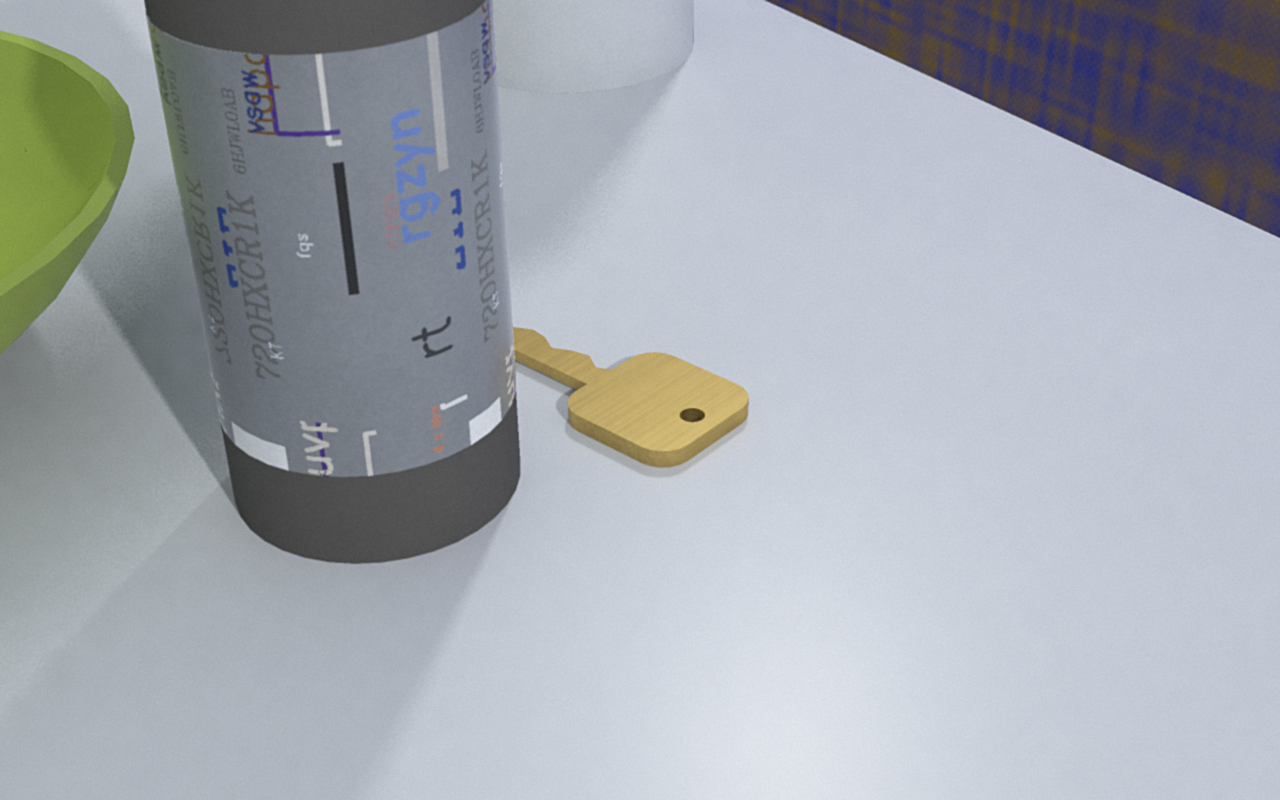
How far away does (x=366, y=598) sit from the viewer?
0.728 ft

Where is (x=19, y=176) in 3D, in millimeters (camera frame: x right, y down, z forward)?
(-111, -40, 293)

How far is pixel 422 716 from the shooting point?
0.20 metres

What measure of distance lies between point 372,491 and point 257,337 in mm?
27

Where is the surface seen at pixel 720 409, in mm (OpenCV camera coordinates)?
(13, 1, 254)

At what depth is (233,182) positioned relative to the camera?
0.652 feet

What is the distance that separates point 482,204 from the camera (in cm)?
21.2

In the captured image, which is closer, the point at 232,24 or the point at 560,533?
the point at 232,24

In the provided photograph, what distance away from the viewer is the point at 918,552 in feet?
0.75

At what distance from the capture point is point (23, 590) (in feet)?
0.73

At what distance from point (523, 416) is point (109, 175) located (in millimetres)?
74

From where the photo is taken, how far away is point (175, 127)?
20.2 centimetres

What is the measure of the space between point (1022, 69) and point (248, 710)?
12.90 inches

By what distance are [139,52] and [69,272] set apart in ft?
0.55

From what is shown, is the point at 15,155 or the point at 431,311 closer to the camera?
the point at 431,311

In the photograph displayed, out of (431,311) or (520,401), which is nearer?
(431,311)

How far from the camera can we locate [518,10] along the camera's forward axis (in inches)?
14.19

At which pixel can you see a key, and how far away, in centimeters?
(641, 401), 25.7 centimeters
